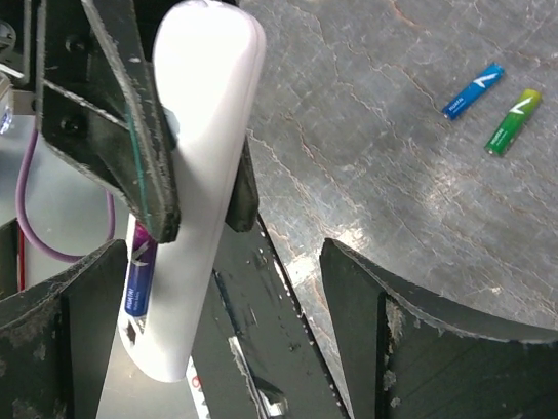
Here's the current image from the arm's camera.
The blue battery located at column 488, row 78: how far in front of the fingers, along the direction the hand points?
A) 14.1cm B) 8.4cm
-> A
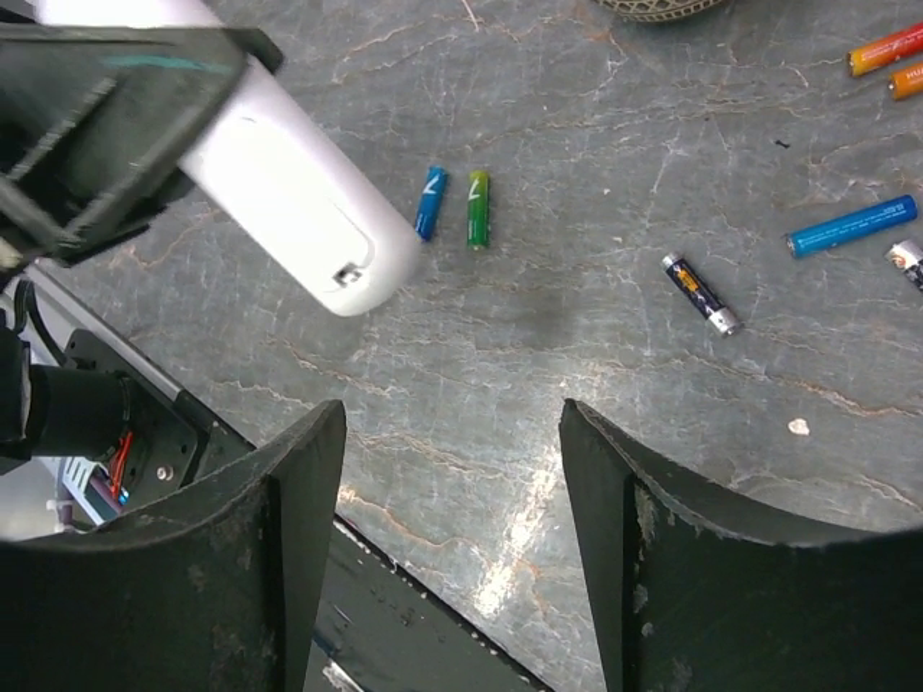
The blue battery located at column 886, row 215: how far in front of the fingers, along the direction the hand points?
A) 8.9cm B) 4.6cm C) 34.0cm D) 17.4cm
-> A
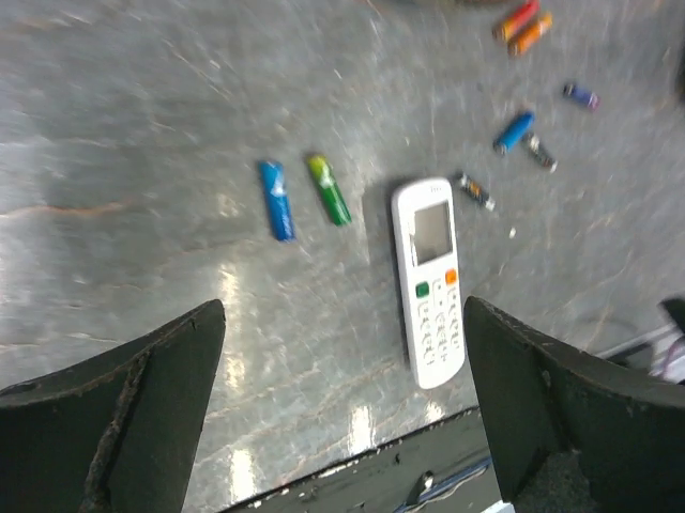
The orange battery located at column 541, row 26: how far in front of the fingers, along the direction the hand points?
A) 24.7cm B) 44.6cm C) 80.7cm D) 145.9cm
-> A
